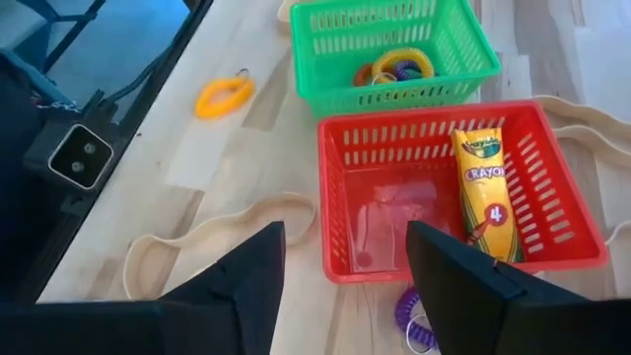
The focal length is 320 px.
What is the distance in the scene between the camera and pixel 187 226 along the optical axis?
0.846ft

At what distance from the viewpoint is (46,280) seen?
246 millimetres

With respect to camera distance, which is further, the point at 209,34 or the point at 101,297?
the point at 209,34

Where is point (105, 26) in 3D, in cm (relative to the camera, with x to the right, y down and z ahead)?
(-123.4, -85.4, 179.3)

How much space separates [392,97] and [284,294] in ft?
0.554

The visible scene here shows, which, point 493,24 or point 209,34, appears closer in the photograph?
point 493,24

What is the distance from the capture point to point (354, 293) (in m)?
0.223

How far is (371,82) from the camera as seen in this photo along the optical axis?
0.284 metres

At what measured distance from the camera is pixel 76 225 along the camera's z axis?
0.870 feet

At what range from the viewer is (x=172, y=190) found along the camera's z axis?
274 millimetres

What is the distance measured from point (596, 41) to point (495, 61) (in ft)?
0.559

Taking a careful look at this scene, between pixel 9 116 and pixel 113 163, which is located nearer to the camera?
pixel 113 163

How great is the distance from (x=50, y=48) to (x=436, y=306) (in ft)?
7.772

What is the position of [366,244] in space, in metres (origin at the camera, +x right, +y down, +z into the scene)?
(0.033, 0.050, 0.237)

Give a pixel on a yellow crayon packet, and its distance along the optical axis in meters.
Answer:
(483, 192), 0.212 meters

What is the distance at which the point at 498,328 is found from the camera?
0.061m

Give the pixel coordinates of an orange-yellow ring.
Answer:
(223, 97)

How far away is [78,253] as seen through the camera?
254 mm

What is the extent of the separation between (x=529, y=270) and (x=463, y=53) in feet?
0.613
